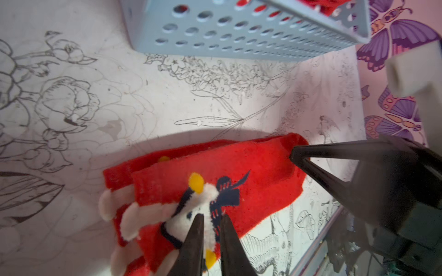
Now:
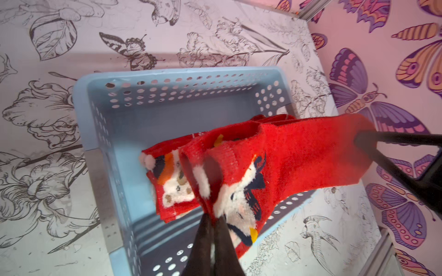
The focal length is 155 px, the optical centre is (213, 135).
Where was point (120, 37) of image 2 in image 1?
out of view
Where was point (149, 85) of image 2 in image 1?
out of view
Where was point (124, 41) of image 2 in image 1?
out of view
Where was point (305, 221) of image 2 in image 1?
[321, 120]
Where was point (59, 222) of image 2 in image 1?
out of view
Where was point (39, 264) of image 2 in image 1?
out of view
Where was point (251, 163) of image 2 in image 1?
moved
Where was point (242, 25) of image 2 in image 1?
out of view
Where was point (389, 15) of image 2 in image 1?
out of view
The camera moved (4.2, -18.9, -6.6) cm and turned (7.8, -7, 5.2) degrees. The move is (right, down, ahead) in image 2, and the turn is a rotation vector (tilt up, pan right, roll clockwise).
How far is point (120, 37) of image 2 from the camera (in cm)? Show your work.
Same point in image 1: out of view, so can't triangulate
Depth by eye ~ 24.2 cm
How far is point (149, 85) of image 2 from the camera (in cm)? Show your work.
Same point in image 1: out of view, so can't triangulate
Depth by eye ~ 18.4 cm
